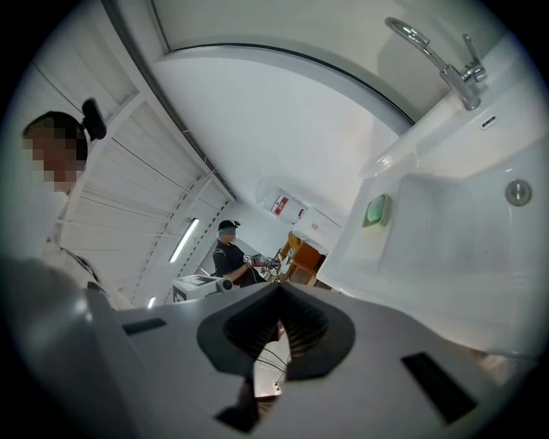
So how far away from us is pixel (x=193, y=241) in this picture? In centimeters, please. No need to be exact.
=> Its depth is about 383 cm.
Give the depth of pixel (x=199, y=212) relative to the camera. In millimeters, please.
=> Around 3223 mm.
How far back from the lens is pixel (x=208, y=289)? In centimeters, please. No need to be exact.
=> Looks like 17 cm.
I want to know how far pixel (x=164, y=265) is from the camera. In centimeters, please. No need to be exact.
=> Maybe 289 cm.
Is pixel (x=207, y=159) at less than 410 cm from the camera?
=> Yes
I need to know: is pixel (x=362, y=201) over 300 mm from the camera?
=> Yes
